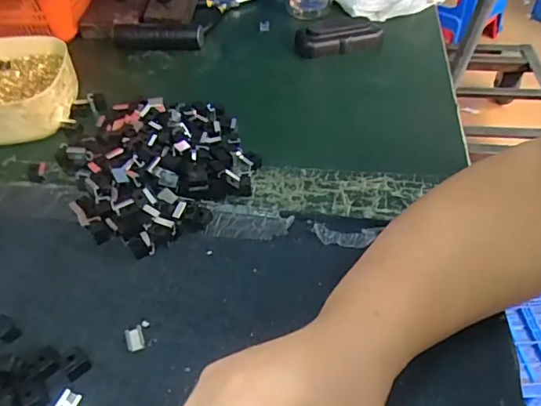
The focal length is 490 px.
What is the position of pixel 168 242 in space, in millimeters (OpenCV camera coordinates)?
(-84, 33, 405)

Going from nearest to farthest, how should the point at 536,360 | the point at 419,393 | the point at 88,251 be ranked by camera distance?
the point at 419,393 → the point at 88,251 → the point at 536,360

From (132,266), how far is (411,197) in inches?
9.85

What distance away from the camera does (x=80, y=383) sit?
12.75 inches

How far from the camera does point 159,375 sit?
12.95 inches

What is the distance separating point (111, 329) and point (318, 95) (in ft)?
1.12

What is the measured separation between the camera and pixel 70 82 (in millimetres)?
548

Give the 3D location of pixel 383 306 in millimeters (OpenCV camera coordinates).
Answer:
(60, 55, 262)

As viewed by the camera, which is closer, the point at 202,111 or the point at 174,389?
the point at 174,389

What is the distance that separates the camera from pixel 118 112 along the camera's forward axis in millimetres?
533

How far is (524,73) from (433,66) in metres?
1.23

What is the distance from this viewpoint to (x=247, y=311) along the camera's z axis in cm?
35.7

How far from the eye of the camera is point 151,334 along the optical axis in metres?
0.35

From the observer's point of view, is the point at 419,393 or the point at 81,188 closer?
the point at 419,393

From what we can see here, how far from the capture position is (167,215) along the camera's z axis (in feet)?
1.31

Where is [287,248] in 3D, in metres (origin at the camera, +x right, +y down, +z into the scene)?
(0.014, 0.038, 0.404)

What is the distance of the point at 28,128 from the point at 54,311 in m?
0.23

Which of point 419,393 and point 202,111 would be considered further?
point 202,111

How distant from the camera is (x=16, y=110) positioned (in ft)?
1.60

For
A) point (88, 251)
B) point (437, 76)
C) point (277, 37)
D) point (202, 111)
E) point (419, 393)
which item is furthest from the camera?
point (277, 37)

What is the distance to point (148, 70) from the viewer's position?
1.998 ft

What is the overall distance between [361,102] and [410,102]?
0.06 m

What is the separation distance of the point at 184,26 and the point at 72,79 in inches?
6.44
